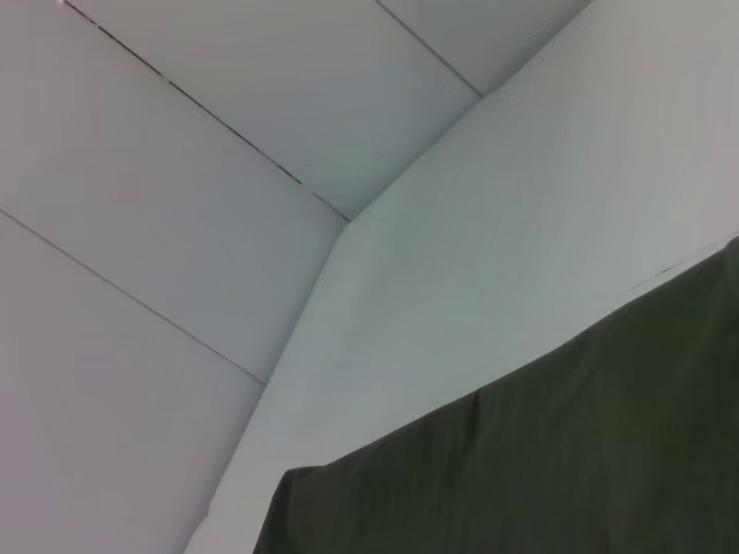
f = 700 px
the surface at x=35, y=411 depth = 92 centimetres.
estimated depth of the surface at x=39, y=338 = 96 centimetres.
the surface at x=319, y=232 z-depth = 132 centimetres.
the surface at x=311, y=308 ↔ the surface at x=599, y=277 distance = 74 centimetres.
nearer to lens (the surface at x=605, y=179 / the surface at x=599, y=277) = The surface at x=599, y=277.
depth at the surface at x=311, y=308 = 116 centimetres.
